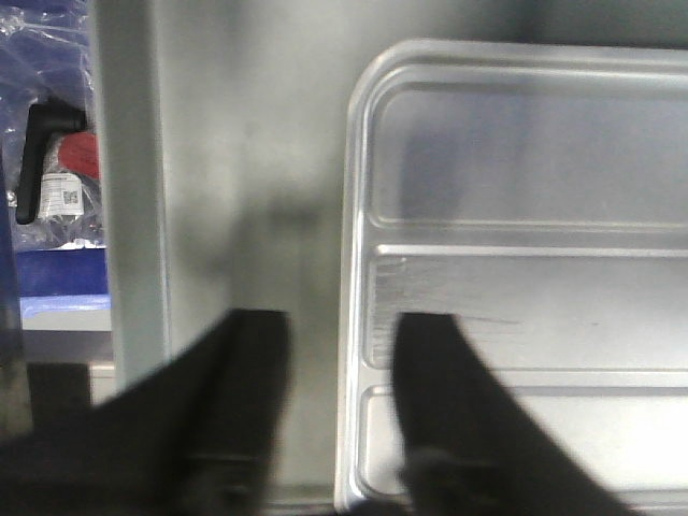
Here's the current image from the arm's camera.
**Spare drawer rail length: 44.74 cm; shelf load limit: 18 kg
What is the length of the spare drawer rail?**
44.74 cm

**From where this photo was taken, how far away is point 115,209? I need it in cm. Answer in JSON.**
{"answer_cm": 14.9}

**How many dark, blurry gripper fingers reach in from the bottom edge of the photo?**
Two

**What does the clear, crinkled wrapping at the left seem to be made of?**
Clear plastic

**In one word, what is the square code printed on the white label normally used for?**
Scanning

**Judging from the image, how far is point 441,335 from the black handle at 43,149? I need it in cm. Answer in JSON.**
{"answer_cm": 65.7}

